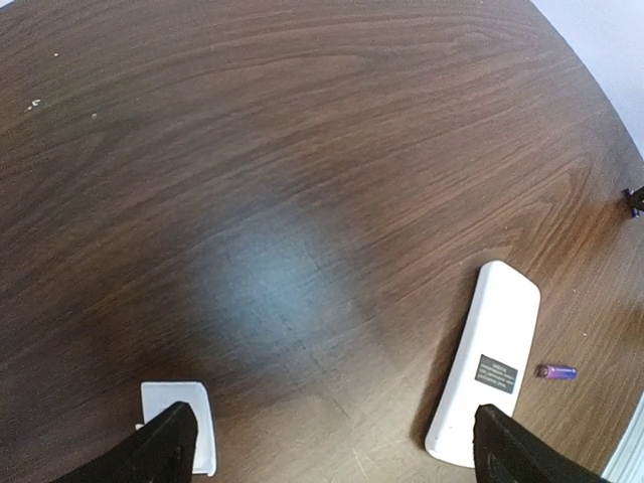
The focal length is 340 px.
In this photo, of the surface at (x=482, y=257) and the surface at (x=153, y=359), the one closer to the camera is the surface at (x=153, y=359).
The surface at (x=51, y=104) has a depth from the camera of 161 mm.
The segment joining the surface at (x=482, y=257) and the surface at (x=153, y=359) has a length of 218 mm.
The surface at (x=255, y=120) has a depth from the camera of 200 mm.
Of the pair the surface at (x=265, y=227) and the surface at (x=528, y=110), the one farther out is the surface at (x=528, y=110).
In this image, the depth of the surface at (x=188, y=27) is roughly 206 mm.
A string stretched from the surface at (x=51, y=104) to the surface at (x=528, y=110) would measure 430 mm.
